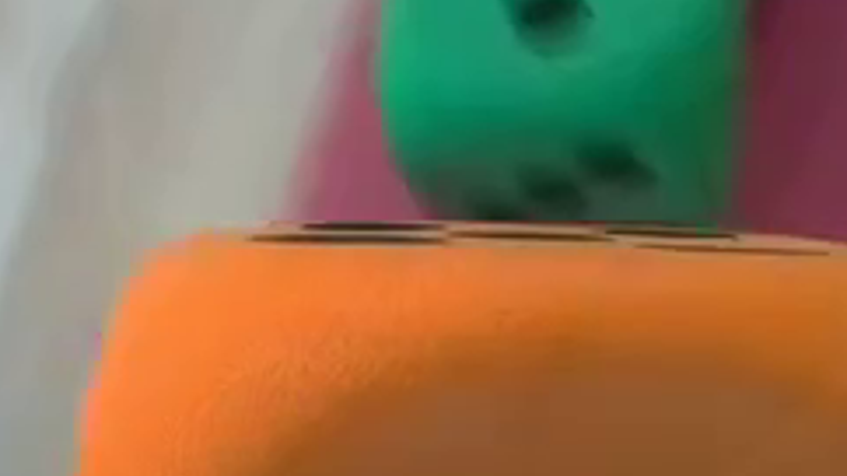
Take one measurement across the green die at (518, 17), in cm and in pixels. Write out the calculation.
Actual size ≈ 7.9 cm
Endpoints: (385, 7), (744, 35)
Size in pixels = √((744 - 385)² + (35 - 7)²) = 360 px
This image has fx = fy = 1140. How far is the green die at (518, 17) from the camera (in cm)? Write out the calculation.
Distance = focal length × actual size / size in pixels = 1140 × 7.9 / 360 = 25.0 cm
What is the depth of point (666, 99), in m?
0.235
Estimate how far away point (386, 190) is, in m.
0.331
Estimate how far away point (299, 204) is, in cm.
33.6
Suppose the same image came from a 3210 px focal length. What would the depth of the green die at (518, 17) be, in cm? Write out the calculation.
Distance = focal length × actual size / size in pixels = 3210 × 7.9 / 360 = 70.4 cm
